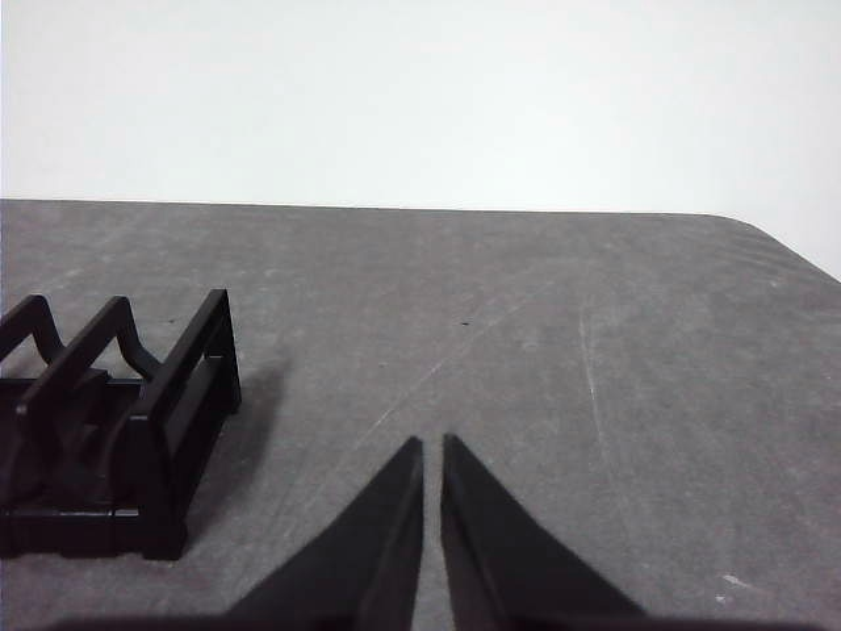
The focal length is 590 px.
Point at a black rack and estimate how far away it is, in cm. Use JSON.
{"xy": [103, 454], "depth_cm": 29.7}
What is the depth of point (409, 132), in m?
0.68
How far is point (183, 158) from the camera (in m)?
0.68
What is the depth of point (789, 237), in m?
0.74
